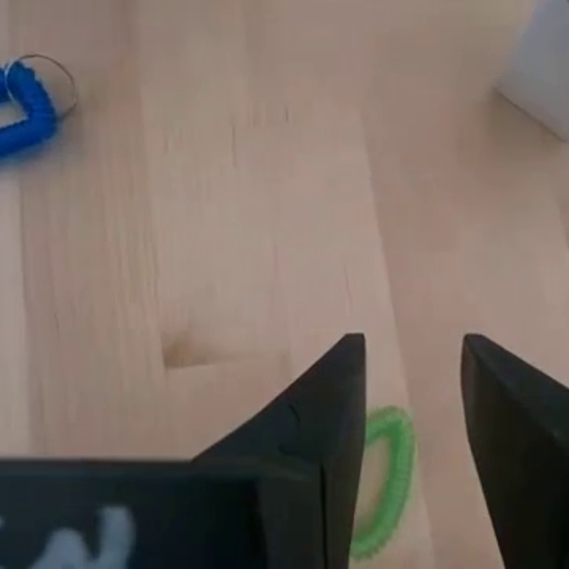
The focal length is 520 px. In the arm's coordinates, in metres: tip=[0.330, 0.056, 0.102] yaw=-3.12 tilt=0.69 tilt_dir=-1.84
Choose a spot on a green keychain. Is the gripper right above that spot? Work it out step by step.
Green keychain: pixel (380, 459)
Where the gripper would land: (330, 404)
Error right in the image ≈ 0.021 m
Error up in the image ≈ -0.020 m
Image right, in the arm's axes = (cos(yaw), sin(yaw)) = (cos(-3.12), sin(-3.12)) = (-1.000, -0.022)
Image up, in the arm's axes = (-sin(yaw), cos(yaw)) = (0.022, -1.000)
Move = error right · image right + error up · image up = 0.021 · (-1.000, -0.022) + (-0.020) · (0.022, -1.000) = (-0.021, 0.020) m
New position = tip + move = (0.330, 0.056) + (-0.021, 0.020) = (0.309, 0.076) m
Length of the move = √((-0.021)² + 0.020²) = 0.029 m
Lined up (within 0.02 m)? 0.029 ≥ 0.02, so no
